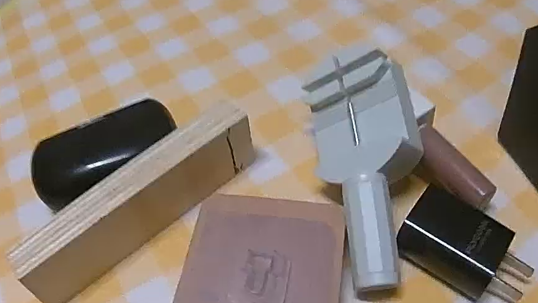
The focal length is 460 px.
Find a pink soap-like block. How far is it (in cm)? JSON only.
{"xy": [259, 285], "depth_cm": 17.6}
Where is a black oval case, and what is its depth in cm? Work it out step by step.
Pixel: (101, 152)
Edges: (34, 187), (157, 101)
Apparent size = √((157 - 34)² + (187 - 101)²) = 150 px
Real size ≈ 7.6 cm
Depth = focal length × real size / apparent size = 460 × 7.6 / 150 = 23.3 cm
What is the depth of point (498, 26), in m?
0.25
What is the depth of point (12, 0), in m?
0.38
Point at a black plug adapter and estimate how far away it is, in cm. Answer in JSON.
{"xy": [457, 248], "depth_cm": 16.4}
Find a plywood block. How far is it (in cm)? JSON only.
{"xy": [132, 207], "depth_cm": 19.5}
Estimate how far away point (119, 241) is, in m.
0.20
